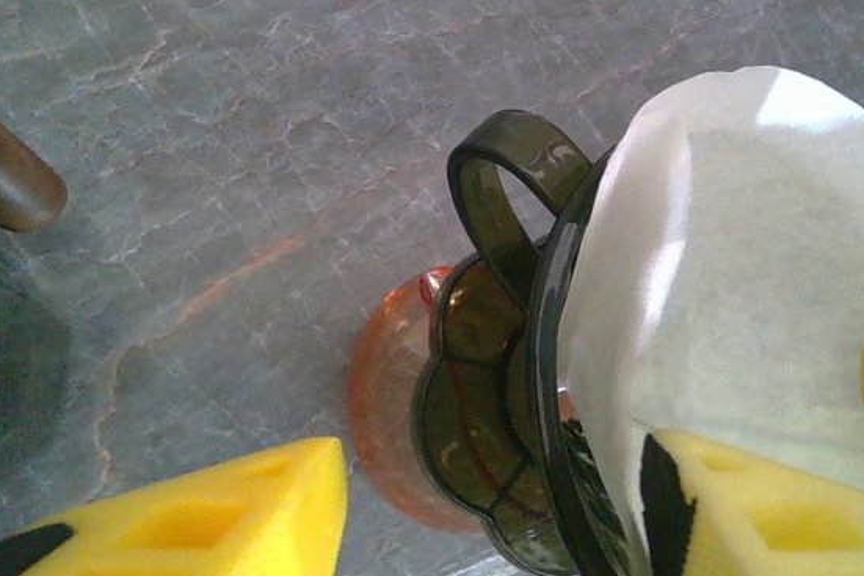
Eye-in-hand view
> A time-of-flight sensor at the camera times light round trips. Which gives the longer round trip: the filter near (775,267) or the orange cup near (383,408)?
The orange cup
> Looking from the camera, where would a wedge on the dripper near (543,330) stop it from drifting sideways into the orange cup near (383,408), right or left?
Left
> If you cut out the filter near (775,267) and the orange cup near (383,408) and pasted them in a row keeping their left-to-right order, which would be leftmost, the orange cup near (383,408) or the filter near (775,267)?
The orange cup
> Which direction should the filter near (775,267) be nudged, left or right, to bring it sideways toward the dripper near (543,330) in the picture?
Left
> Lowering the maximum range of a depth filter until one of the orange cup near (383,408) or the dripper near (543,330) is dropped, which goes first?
The orange cup
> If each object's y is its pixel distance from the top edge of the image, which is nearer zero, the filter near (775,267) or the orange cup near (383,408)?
The filter
